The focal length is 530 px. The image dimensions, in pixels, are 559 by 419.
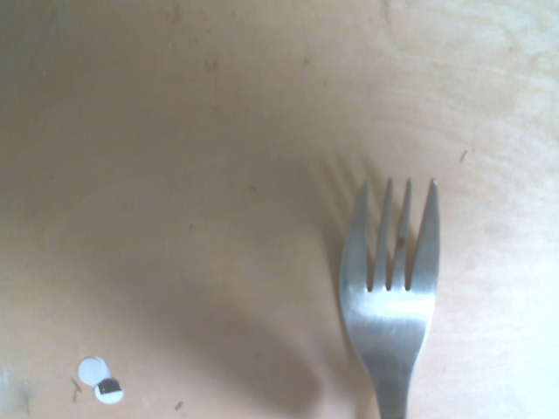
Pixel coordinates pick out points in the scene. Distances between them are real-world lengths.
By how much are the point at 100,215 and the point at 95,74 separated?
0.129ft

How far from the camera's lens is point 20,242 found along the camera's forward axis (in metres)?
0.15

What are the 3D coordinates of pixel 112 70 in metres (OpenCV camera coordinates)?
(-0.046, -0.037, 0.146)

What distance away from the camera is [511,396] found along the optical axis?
16.0 cm

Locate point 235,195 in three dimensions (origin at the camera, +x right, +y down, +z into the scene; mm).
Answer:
(-13, -2, 151)

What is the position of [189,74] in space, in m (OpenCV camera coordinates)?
(-0.025, -0.036, 0.146)

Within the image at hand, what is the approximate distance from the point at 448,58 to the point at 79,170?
0.11 meters

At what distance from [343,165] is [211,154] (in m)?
0.04

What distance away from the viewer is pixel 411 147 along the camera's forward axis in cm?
14.8

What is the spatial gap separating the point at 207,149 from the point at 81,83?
3.8 centimetres

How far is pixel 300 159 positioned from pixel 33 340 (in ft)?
0.32

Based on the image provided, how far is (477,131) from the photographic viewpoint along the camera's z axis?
0.484 feet

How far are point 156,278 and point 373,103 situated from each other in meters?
0.08

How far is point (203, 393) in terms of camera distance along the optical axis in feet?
0.53

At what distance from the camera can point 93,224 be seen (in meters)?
0.15

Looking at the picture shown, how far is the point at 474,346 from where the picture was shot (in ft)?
0.52

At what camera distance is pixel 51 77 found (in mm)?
147

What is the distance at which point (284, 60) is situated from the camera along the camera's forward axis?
0.15m
